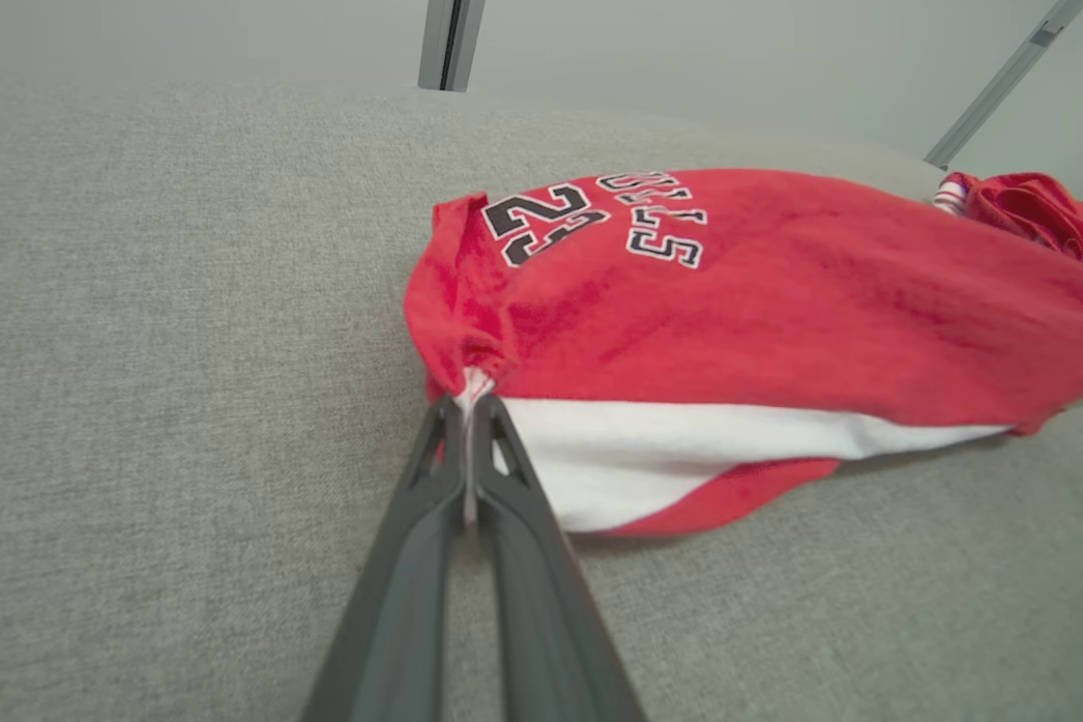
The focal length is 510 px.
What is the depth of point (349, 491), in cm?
13.1
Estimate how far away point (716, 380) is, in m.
0.138
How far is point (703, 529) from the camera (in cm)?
13.6
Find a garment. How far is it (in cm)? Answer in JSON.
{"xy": [730, 329], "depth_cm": 14.6}
